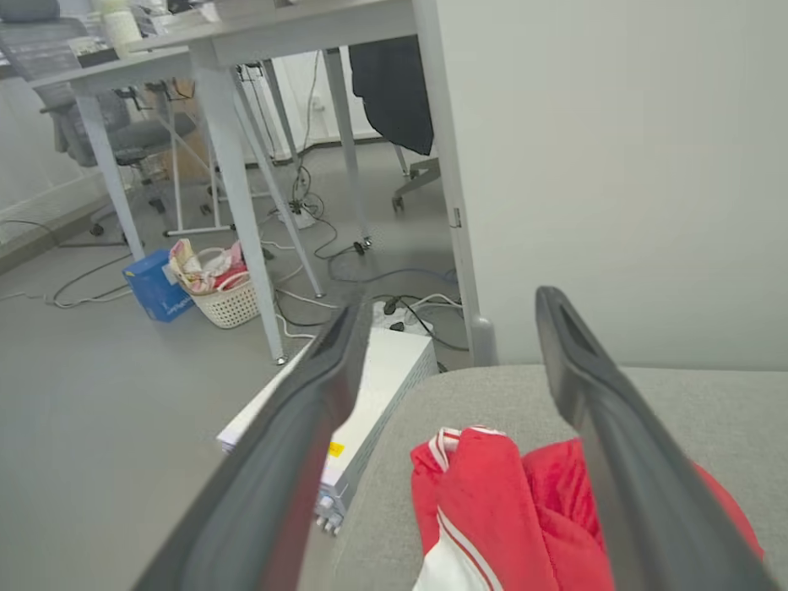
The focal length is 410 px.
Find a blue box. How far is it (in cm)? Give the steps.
Position in the image: (162, 296)
Opposite edges: (143, 258), (174, 317)
Span in pixels = sqrt((174 - 143)^2 + (317 - 258)^2) = 67 px
Physical span: about 21.8 cm
Distance from the camera = focal length * physical span / span in pixels = 410 * 21.8 / 67 = 133.4 cm
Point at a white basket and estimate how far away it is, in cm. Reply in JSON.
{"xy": [230, 304], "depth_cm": 125.7}
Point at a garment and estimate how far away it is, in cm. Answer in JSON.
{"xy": [511, 534], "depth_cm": 24.5}
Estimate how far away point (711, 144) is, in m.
0.479
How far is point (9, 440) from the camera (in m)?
1.012
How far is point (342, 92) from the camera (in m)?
1.312
